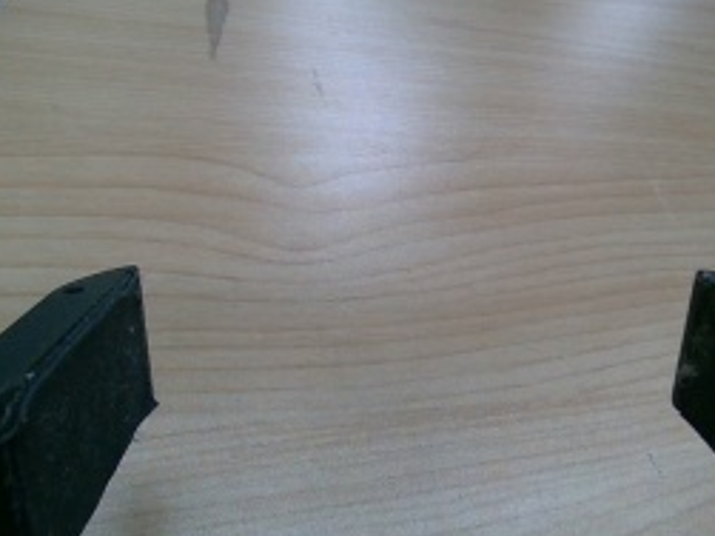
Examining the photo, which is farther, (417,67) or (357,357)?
(417,67)

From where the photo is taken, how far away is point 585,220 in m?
0.221

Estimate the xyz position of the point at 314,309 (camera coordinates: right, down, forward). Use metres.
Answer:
(-0.012, 0.012, 0.173)

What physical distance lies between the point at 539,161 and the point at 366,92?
2.94 inches

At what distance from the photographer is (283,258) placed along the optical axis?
184mm

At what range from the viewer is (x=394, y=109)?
0.815 feet

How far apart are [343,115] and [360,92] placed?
0.063 ft

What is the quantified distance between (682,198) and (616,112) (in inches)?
2.24

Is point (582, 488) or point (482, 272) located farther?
point (482, 272)

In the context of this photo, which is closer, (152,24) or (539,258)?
(539,258)

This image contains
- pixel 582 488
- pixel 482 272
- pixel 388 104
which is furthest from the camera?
pixel 388 104

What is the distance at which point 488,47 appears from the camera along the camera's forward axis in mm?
299

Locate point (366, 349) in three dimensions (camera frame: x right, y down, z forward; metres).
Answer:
(0.002, 0.022, 0.167)

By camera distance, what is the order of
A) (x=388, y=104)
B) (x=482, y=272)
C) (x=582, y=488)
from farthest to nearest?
1. (x=388, y=104)
2. (x=482, y=272)
3. (x=582, y=488)

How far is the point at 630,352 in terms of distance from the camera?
182 mm

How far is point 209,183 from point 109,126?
4.4cm

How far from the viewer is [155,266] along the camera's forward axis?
17.4cm

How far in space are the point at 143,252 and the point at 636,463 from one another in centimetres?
14.5

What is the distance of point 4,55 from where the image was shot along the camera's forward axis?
229 millimetres

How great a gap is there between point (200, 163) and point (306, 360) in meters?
0.084

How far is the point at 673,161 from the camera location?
0.847 feet

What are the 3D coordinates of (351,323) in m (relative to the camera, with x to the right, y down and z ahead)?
(-0.002, 0.016, 0.172)

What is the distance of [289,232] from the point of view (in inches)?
7.54
